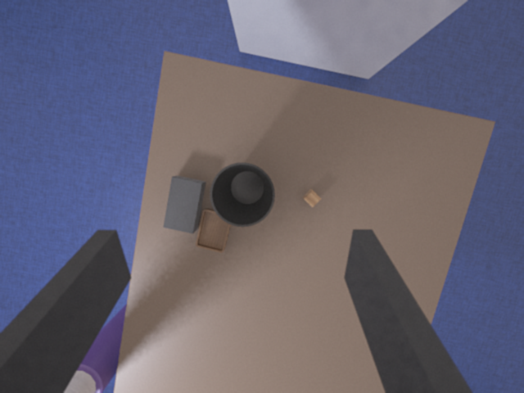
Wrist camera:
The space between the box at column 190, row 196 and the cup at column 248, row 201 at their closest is 3.9 centimeters.
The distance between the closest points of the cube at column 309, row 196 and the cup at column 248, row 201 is 6.4 centimeters.
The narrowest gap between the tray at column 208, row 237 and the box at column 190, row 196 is 0.5 centimeters.
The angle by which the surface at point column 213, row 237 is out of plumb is 90°.
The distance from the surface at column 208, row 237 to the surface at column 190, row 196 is 8.6 centimeters.
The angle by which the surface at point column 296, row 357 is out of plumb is 90°.
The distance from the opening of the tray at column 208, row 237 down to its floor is 0.9 centimeters.
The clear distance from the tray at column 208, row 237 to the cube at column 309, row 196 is 13.1 centimeters.
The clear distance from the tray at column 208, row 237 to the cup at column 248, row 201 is 2.4 centimeters.
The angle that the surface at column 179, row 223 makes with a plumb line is 90°.
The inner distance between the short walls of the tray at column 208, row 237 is 6.5 centimeters.
